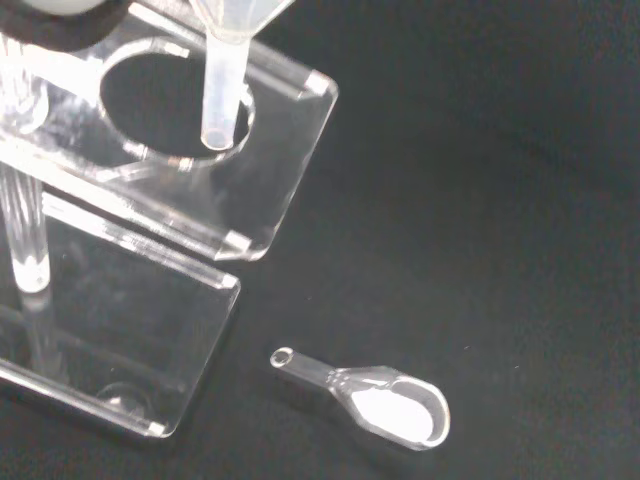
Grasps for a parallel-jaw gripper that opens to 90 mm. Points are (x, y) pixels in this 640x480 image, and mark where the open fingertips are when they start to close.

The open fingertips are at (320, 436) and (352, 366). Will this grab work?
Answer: No

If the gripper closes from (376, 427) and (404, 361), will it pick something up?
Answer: Yes

